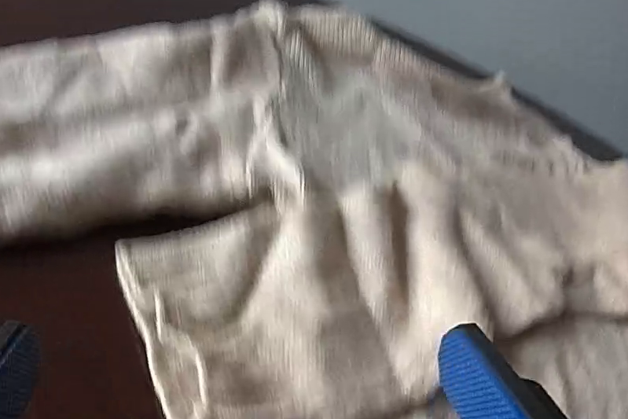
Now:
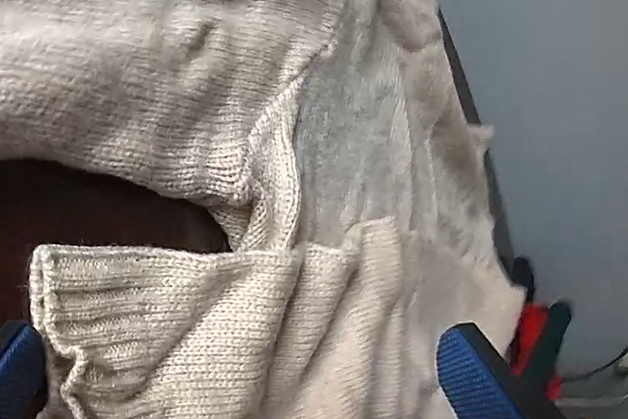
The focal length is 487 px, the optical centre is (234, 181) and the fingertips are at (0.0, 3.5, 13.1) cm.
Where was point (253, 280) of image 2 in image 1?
[286, 228]
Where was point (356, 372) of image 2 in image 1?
[451, 271]
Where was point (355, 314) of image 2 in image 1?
[423, 231]
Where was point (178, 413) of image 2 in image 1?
[270, 332]
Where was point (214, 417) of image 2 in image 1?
[300, 327]
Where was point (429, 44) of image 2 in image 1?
[377, 50]
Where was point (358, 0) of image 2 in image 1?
[291, 55]
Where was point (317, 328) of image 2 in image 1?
[379, 247]
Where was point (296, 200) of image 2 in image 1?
[303, 176]
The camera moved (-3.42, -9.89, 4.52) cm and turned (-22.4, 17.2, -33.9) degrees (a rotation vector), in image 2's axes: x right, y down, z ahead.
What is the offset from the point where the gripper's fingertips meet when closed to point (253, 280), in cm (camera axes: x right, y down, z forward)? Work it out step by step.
Match in image 1: (286, 228)
Lens distortion: small
Without the rotation = (286, 228) rotated by (22.4, -17.2, 33.9) degrees = (165, 21)
Shift in y = 21 − 280 = -259 px
Pixels from centre = 21 − 181 = -160 px
Depth = (focal length × move down − pixels from centre × move ahead) ÷ shift = (487 × (-9.89) − (-160) × 4.52) ÷ (-259) = (-4816.43 − (-723.2)) ÷ (-259) = -4093.23 ÷ (-259) = 15.8 cm
Right of the camera = (x − centre x) × depth ÷ focal length = (253 − 234) × 15.8 ÷ 487 = 0.6 cm
Down from the camera = (y − centre y) × depth ÷ focal length = (280 − 181) × 15.8 ÷ 487 = 3.2 cm
Offset = (right, down, depth) − fingertips = (0.6, 3.2, 15.8) − (0.0, 3.5, 13.1) = (0.6, -0.3, 2.7) cm
Between the fingers? no
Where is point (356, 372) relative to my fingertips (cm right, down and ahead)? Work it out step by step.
Match in image 1: (451, 271)
Lens distortion: significant, but it mostly cancels in the depth
Without the rotation = (451, 271) rotated by (22.4, -17.2, 33.9) degrees = (270, 144)
Shift in y = 144 − 372 = -228 px
Pixels from centre = 144 − 181 = -37 px
Depth = (focal length × move down − pixels from centre × move ahead) ÷ shift = (487 × (-9.89) − (-37) × 4.52) ÷ (-228) = (-4816.43 − (-167.24)) ÷ (-228) = -4649.19 ÷ (-228) = 20.4 cm
Right of the camera ≈ 5.5 cm
Down from the camera ≈ 8.7 cm
Offset = (right, down, depth) − fingertips = (5.5, 8.7, 20.4) − (0.0, 3.5, 13.1) = (5.5, 5.2, 7.3) cm
Between the fingers? no
